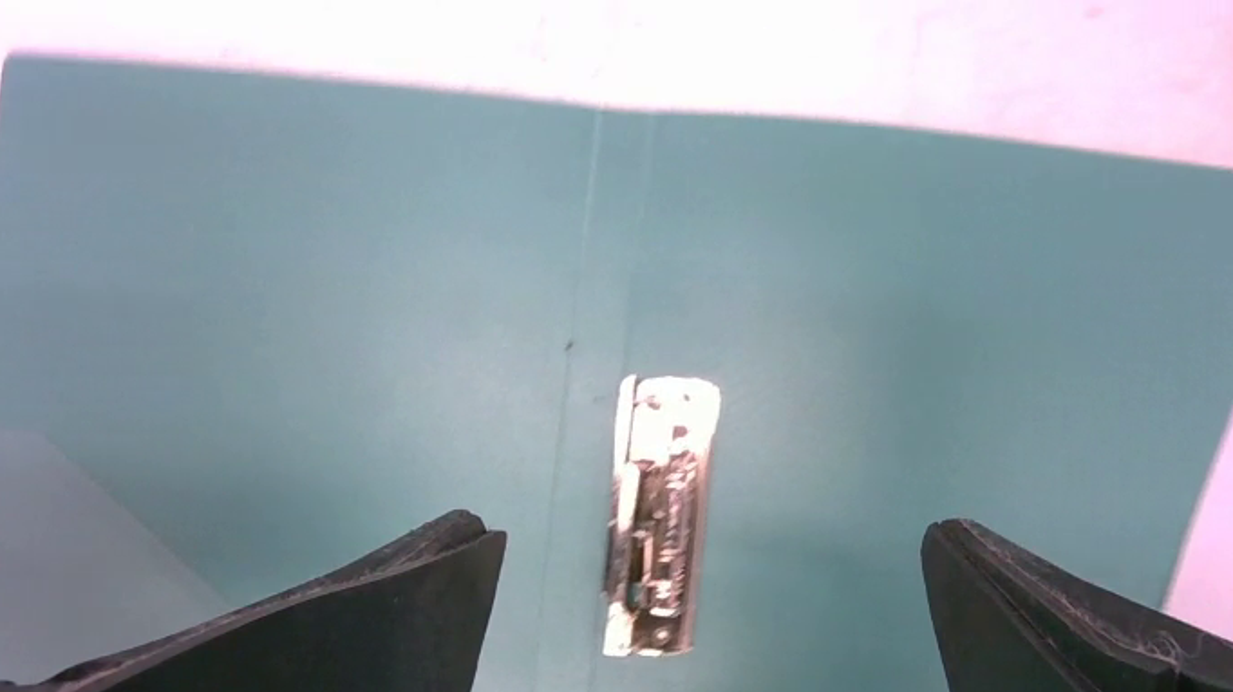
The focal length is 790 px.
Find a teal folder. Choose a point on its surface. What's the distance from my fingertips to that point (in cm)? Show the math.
Where the fingertips would meet: pixel (706, 529), depth ~ 14.9 cm
Teal folder: pixel (331, 288), depth ~ 29.9 cm
Forward = object depth - fingertip depth = 29.9 - 14.9 = 15.0 cm
Right of the fingertips ~ -14.7 cm
Down from the fingertips ~ -7.4 cm
Straight-line distance = sqrt(forward**2 + right**2 + down**2) = sqrt(15.0**2 + (-14.7)**2 + (-7.4)**2) = 22.3 cm
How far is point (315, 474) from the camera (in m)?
0.29
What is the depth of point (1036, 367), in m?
0.30
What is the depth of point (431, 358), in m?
0.30
